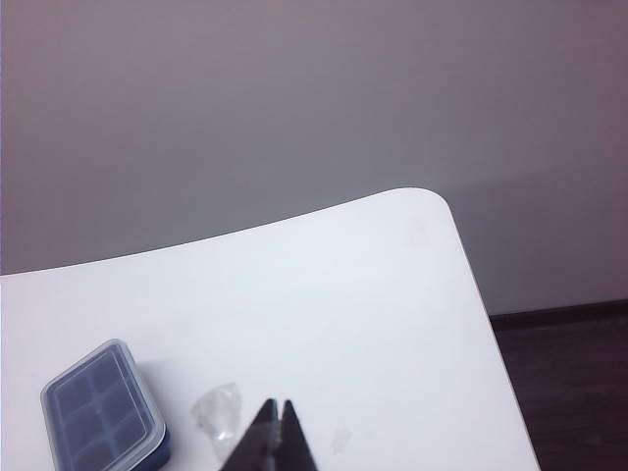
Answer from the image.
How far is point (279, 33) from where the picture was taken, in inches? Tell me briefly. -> Point (279, 33) lies at roughly 25.0 inches from the camera.
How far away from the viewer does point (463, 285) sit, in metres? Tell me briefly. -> In camera coordinates, point (463, 285) has a depth of 0.373 metres.
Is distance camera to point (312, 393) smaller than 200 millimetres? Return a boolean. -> false
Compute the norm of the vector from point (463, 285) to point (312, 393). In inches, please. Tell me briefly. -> Point (463, 285) and point (312, 393) are 6.0 inches apart.
